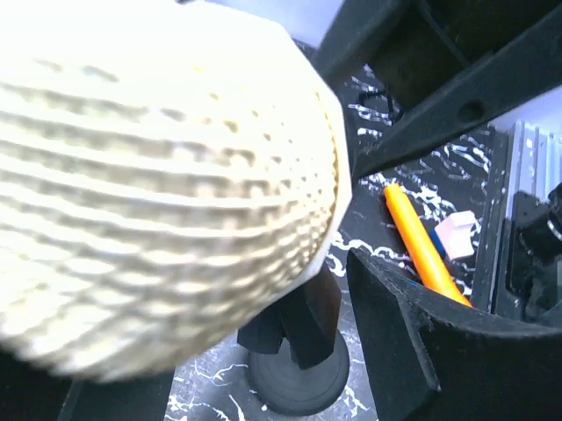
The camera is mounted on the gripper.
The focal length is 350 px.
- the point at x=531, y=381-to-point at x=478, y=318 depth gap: 1.0 in
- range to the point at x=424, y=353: 2.9 in
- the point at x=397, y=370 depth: 3.5 in
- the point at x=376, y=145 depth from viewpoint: 5.7 in
